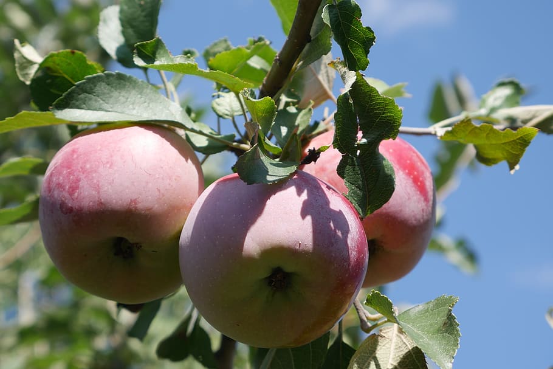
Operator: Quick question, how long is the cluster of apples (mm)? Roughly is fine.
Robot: 164
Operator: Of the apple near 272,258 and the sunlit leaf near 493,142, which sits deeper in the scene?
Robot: sunlit leaf
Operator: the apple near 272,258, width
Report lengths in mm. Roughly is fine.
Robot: 76
